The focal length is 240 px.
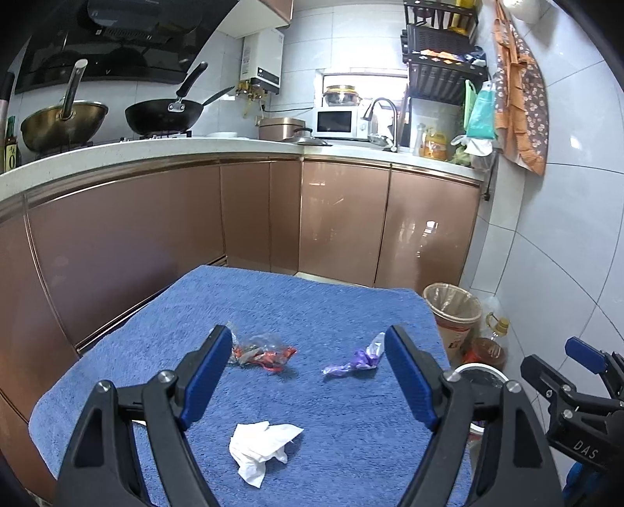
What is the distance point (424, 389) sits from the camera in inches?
2.75

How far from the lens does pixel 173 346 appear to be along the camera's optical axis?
339mm

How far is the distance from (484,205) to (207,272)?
1092 millimetres

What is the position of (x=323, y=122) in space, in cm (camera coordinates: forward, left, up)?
(151.9, -10.2, 101.1)

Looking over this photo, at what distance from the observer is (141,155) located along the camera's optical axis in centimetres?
39.3

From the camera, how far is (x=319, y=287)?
20.91 inches

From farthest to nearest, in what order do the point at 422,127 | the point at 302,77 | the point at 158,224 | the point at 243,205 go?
the point at 302,77
the point at 422,127
the point at 243,205
the point at 158,224

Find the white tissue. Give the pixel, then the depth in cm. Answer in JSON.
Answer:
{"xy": [263, 446], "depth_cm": 18.1}

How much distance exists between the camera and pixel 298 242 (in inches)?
52.72

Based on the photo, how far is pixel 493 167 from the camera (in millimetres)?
699

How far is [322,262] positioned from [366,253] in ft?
0.841

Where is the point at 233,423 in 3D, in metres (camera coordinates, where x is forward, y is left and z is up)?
(0.234, 0.092, -0.196)

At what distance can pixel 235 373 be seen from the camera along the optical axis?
0.310 meters

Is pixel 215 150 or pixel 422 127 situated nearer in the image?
pixel 215 150

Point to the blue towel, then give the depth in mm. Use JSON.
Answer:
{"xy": [312, 312], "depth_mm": 455}

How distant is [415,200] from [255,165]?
2.395 ft

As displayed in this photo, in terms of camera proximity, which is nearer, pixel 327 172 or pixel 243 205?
pixel 243 205

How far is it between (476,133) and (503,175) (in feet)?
0.656

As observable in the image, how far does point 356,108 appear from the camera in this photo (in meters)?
1.382
